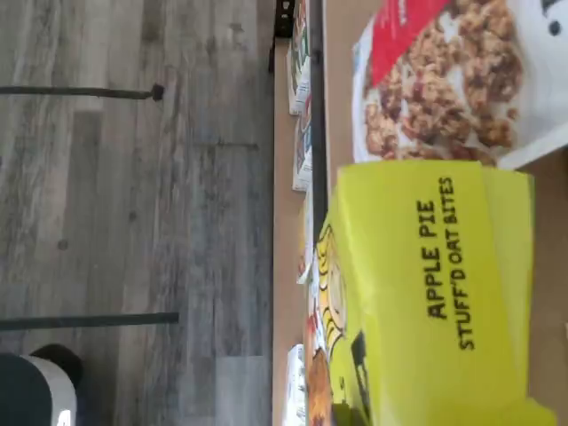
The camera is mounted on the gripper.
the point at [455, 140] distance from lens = 23.1 cm
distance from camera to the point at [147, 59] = 114.7 cm
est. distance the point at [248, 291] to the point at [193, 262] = 12.0 cm
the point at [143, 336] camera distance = 97.8 cm
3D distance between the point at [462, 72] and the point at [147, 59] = 104.6 cm
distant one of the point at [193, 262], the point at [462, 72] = The point at [193, 262]
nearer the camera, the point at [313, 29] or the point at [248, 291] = The point at [313, 29]
